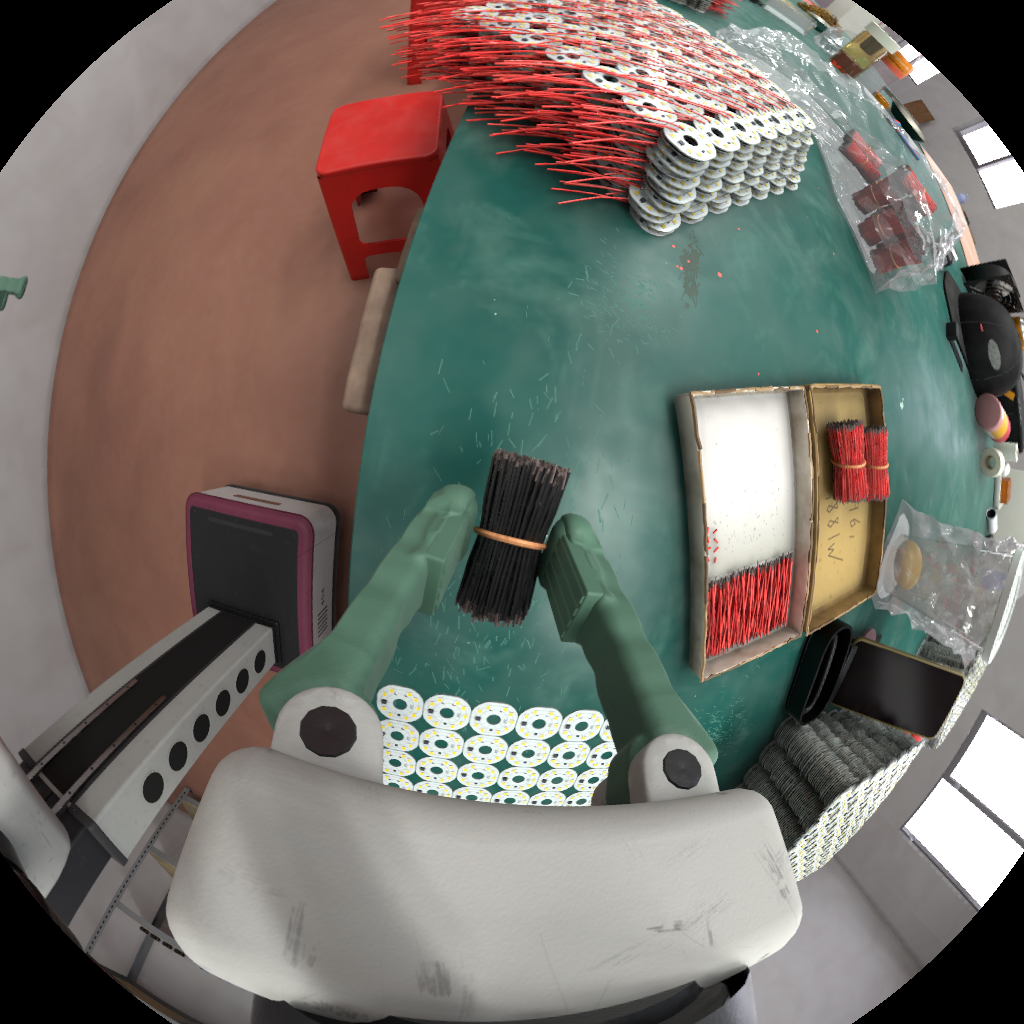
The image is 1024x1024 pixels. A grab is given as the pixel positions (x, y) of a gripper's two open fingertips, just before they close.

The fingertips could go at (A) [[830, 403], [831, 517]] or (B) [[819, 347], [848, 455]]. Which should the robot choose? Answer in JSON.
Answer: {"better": "A", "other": "slips"}

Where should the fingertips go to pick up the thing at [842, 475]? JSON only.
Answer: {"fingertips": [[821, 405], [843, 509]]}

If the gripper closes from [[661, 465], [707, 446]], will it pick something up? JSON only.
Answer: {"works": false, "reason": "off_balance"}

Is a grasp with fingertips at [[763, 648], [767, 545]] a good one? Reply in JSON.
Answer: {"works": true}

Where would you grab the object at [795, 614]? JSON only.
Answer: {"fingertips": [[661, 446], [707, 464]]}

